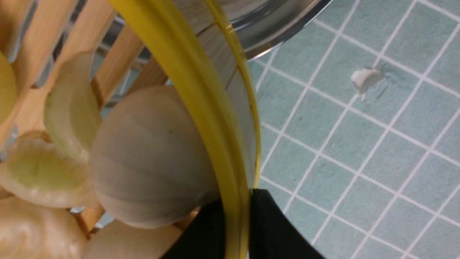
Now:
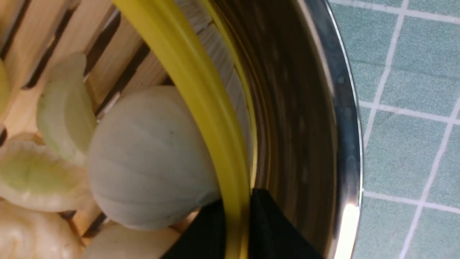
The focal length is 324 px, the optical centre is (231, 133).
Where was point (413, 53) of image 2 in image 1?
out of view
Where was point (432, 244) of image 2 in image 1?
[406, 28]
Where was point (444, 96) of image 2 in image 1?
out of view
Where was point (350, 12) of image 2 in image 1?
out of view
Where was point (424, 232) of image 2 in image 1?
[404, 17]
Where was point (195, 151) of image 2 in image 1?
moved
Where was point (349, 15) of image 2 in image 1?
out of view
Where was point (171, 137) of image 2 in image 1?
moved
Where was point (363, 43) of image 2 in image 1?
out of view
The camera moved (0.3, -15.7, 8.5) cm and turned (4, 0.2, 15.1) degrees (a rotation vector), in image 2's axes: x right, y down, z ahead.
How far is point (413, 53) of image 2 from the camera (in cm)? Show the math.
Match in image 1: out of view, so can't triangulate
Depth ~ 15.6 cm
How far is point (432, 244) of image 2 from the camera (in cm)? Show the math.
Match in image 1: (406, 28)
Lens distortion: small
Without the rotation = (406, 28) rotated by (-4, -0.2, -15.1) degrees = (371, 12)
Shift in y = 12 - 244 = -232 px
Pixels from centre = 12 - 133 = -121 px
Depth = (focal length * move down - pixels from centre * move ahead) / shift = (324 * (-15.7) - (-121) * 8.5) / (-232) = (-5086.8 - (-1028.5)) / (-232) = -4058.3 / (-232) = 17.5 cm
